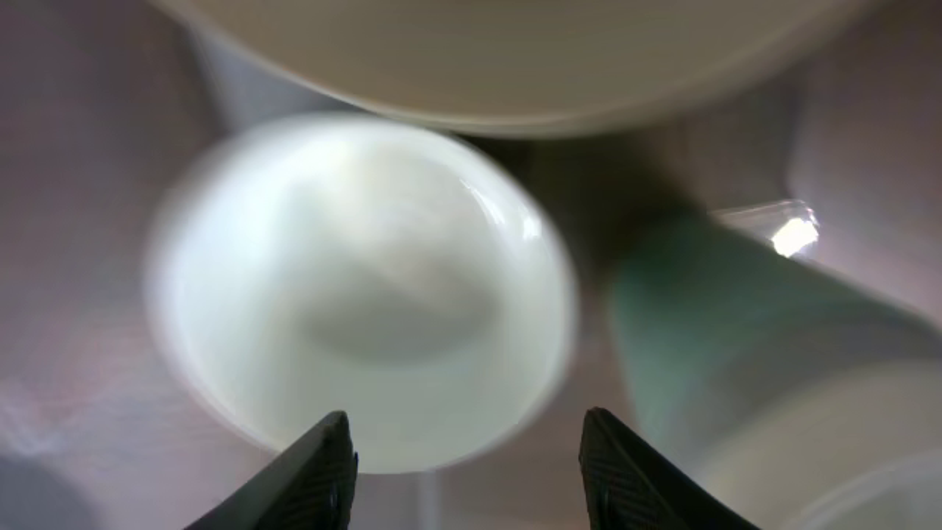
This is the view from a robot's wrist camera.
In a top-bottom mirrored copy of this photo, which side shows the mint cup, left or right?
right

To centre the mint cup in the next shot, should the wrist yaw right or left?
right

